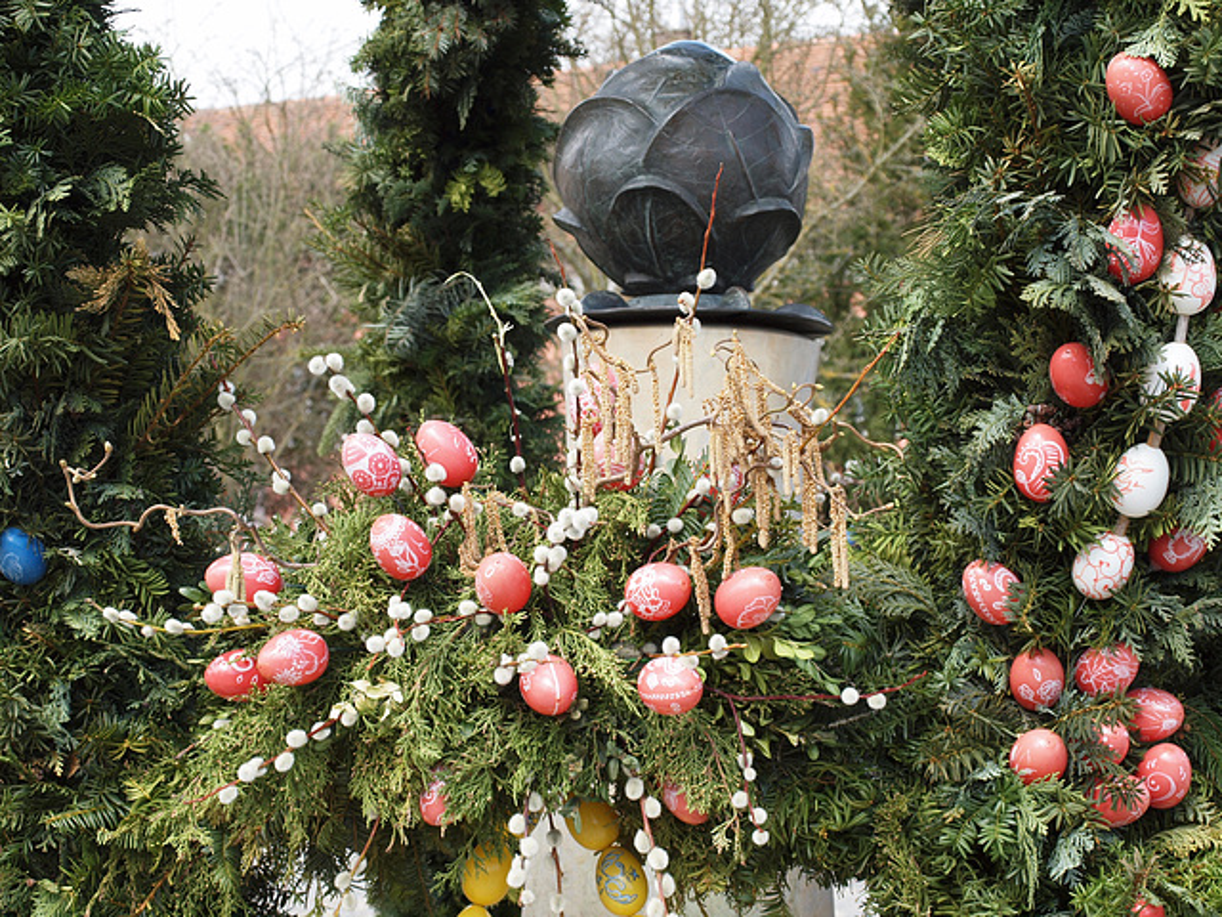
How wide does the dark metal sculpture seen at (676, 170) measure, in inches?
approximately 9 in
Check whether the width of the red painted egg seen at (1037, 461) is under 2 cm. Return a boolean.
false
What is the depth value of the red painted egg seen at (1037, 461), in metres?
approximately 1.01 m
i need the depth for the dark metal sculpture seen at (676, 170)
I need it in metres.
approximately 1.40 m
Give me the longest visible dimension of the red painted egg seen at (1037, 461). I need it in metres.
approximately 0.05 m
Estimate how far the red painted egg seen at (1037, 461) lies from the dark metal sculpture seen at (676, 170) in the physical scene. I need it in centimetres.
approximately 53 cm
